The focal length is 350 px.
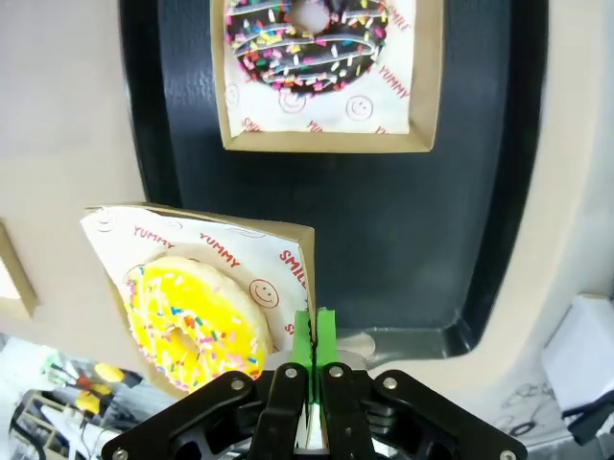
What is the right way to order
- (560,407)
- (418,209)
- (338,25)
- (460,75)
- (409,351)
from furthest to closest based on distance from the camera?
(560,407) > (409,351) > (418,209) > (460,75) > (338,25)

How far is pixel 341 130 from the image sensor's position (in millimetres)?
221

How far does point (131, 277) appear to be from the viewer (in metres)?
0.16

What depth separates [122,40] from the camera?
185mm

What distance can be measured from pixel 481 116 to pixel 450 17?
2.90 inches

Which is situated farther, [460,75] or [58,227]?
[58,227]

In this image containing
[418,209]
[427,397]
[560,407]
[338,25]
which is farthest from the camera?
[560,407]

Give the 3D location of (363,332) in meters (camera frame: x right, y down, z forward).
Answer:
(0.050, 0.092, 0.330)

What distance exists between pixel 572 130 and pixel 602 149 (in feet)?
4.11

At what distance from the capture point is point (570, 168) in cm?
23.1

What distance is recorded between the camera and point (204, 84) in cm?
22.3

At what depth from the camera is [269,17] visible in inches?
6.44

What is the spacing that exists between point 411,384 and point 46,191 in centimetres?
36.8

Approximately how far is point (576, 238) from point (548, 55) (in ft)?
4.71

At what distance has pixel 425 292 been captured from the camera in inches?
11.85

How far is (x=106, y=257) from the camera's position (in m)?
0.16

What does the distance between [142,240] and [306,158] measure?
0.446 feet

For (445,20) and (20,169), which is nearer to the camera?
(445,20)

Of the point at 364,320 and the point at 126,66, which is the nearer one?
the point at 126,66

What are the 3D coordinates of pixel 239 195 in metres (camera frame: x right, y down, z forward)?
(-0.056, -0.033, 0.266)

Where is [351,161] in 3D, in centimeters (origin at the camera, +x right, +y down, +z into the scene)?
(2.9, -5.5, 24.5)

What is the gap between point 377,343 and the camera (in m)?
0.33

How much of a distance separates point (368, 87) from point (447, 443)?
0.20 meters
